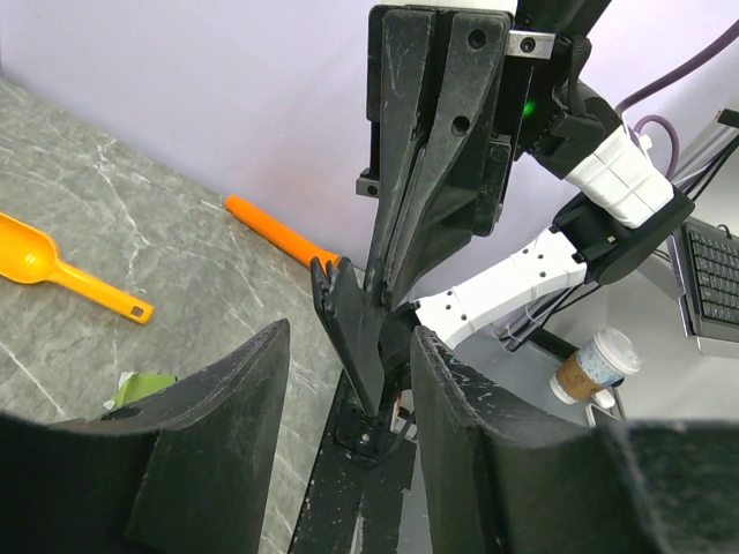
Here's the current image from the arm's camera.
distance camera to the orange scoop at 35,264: 49.0 cm
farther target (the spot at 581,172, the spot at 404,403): the spot at 404,403
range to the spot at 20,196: 57.8 cm
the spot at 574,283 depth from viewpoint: 49.5 cm
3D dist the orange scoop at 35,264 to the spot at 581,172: 55.7 cm
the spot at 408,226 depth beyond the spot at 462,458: 11.3 cm
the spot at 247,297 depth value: 64.6 cm
